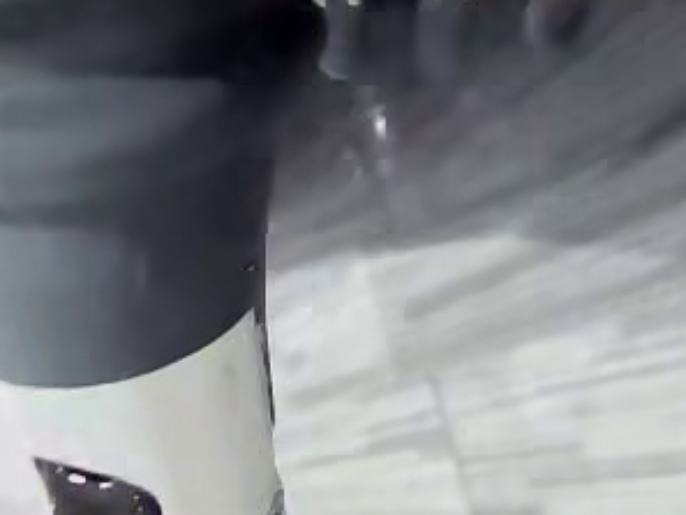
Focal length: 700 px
Along the viewing direction, how far away is the spot at pixel [604, 476]? Answer in inches. -> 30.3
Distance between the spot at pixel [604, 476] and the spot at pixel [587, 107] please
Answer in inches. -> 22.9
how far the spot at pixel [220, 75] from the spot at pixel [629, 70]
Answer in inches. -> 11.1
